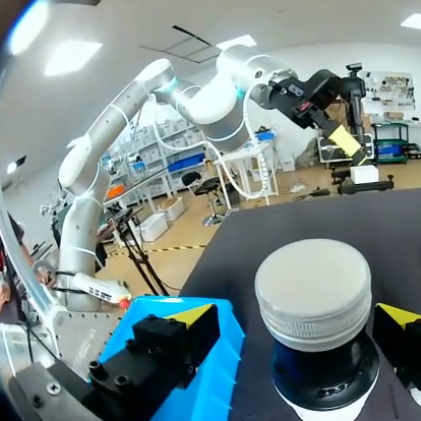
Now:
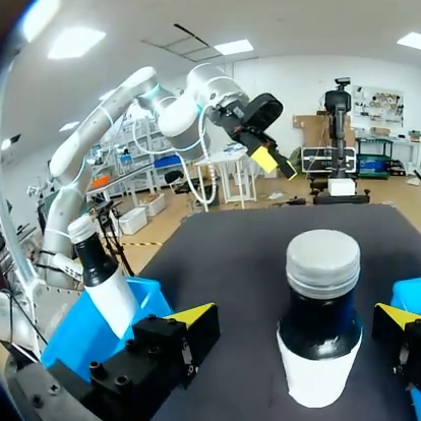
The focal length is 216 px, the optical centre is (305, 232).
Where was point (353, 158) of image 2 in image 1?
[370, 144]
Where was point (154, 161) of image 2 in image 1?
[167, 165]
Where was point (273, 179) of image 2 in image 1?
[291, 172]
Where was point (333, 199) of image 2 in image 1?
[357, 187]
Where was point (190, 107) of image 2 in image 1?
[229, 89]
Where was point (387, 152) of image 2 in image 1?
[404, 135]
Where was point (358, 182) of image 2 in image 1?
[379, 168]
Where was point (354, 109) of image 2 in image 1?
[366, 95]
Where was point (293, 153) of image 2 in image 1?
[309, 144]
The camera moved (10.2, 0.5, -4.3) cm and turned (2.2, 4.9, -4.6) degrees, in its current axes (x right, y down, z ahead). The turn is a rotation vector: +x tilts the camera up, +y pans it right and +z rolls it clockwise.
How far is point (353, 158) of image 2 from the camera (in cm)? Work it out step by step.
In image 1: (370, 144)
Lens distortion: too large to triangulate
Depth ≈ 343.1 cm
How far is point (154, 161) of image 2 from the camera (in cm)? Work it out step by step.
In image 1: (167, 165)
Lens distortion: too large to triangulate
Depth ≈ 339.0 cm
